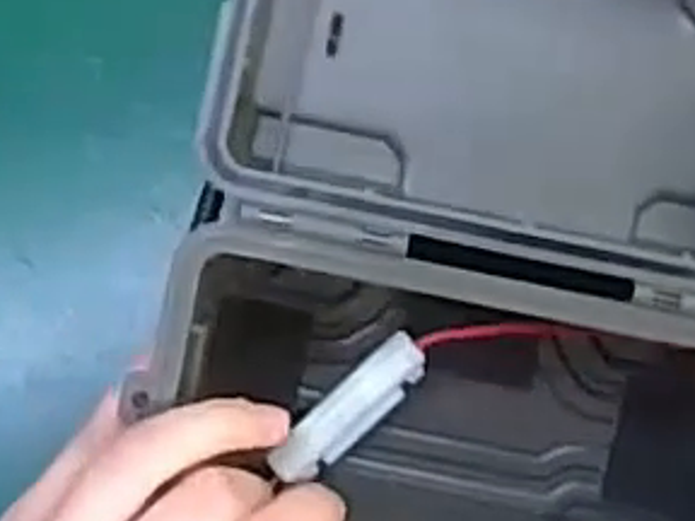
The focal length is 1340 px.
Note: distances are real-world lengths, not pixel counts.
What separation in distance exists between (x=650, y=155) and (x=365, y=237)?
9.0 centimetres

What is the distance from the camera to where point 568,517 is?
16.92 inches

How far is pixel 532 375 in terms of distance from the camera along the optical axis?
425mm

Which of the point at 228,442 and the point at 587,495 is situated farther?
the point at 587,495

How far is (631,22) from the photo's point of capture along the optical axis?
1.236 feet

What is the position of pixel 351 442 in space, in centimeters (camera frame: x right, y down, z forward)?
(0.1, 5.5, 40.7)

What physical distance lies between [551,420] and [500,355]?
0.027 meters

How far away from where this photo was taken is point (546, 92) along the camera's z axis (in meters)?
0.379

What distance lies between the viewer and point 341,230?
13.52 inches

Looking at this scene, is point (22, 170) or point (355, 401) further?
point (22, 170)

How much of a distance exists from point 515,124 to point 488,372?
0.284 ft

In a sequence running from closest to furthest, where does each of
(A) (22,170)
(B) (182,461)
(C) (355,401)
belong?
(B) (182,461), (C) (355,401), (A) (22,170)

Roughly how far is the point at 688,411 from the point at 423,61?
136 mm

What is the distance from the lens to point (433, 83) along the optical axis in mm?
377

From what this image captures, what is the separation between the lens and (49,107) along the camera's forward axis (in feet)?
1.495

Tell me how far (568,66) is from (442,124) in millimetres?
39

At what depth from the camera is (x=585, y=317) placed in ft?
1.147

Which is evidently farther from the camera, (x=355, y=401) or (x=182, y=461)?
(x=355, y=401)

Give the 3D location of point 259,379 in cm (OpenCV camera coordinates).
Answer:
(-2.8, 3.7, 42.1)

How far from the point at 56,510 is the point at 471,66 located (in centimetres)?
16.5

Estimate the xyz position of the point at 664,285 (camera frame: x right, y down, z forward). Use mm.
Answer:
(82, 7, 345)

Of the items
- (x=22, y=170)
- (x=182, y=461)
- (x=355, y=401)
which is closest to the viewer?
(x=182, y=461)

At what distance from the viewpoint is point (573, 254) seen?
0.347 meters
